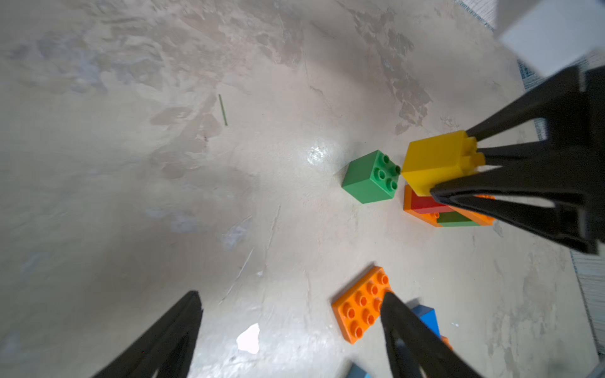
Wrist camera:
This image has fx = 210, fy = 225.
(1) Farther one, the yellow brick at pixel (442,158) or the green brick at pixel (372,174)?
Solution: The green brick.
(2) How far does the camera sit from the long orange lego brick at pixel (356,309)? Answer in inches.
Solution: Around 7.2 in.
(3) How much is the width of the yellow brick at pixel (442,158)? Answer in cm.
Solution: Around 3.4 cm.
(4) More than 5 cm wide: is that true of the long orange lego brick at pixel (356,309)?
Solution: No.
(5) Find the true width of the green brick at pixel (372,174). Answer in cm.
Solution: Around 4.8 cm.
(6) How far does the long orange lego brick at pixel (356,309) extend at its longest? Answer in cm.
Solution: Around 6.2 cm.
